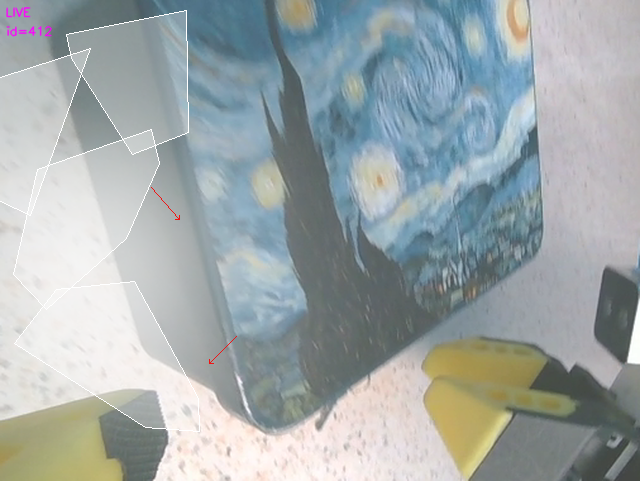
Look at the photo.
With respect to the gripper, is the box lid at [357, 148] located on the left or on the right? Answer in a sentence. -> To bring the tool in line with the box lid at [357, 148], nudge it left.
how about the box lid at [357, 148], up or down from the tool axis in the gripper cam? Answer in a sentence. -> To point right at the box lid at [357, 148], the image-frame shift for the gripper is up.
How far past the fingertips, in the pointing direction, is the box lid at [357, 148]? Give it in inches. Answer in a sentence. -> Looking down the gripper's axis, the fingertips are behind the box lid at [357, 148] by 3.0 in.
